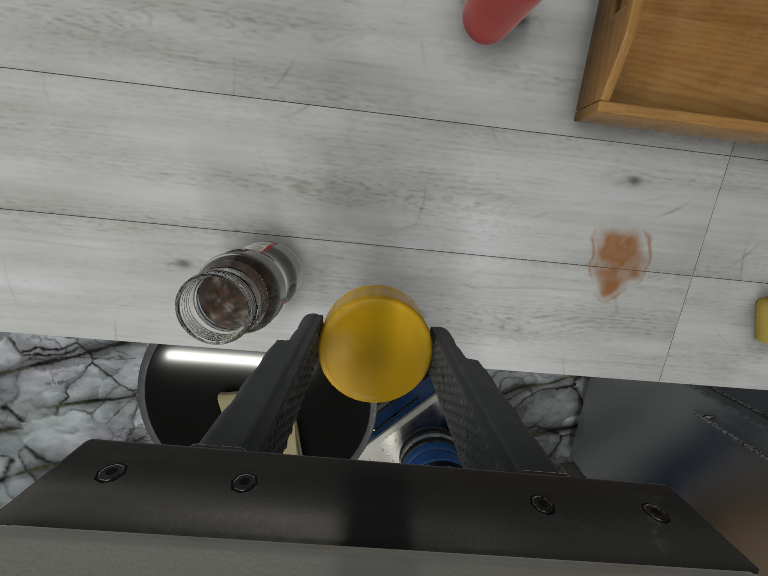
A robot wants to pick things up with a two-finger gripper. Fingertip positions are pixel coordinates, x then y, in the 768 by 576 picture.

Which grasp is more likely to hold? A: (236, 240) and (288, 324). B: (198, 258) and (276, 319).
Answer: B

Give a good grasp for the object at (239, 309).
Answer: [[203, 258], [262, 334]]

